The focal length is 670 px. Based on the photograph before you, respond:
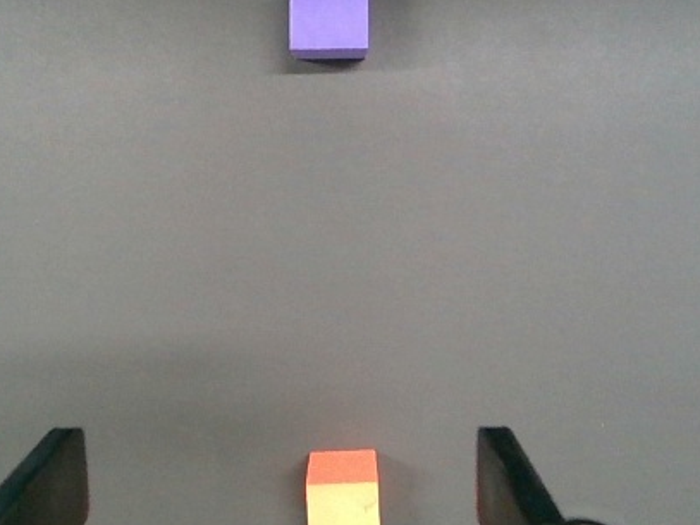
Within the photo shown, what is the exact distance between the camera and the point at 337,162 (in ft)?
1.913

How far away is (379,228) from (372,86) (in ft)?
0.405

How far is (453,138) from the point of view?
58.0 centimetres

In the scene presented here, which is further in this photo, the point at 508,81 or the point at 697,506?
the point at 697,506

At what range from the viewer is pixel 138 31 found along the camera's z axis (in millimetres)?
562

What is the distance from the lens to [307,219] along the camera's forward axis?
0.591 meters

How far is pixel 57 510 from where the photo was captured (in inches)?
5.41

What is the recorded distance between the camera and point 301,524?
0.639m

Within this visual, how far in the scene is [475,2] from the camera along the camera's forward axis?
1.841 feet

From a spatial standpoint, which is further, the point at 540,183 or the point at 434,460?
the point at 434,460

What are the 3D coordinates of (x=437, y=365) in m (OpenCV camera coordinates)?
(0.078, 0.092, 0.614)

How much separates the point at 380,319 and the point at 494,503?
1.534ft

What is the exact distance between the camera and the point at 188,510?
0.637 metres

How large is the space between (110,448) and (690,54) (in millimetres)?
627

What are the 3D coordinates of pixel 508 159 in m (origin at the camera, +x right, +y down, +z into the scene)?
(0.137, -0.091, 0.584)

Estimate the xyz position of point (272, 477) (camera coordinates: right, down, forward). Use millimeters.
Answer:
(-73, 200, 631)

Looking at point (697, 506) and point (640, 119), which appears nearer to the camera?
point (640, 119)

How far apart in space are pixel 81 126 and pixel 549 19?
42.0 centimetres

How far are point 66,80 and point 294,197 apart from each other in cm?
22.9

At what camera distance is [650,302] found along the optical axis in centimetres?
60.6

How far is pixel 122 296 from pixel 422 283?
0.272 metres
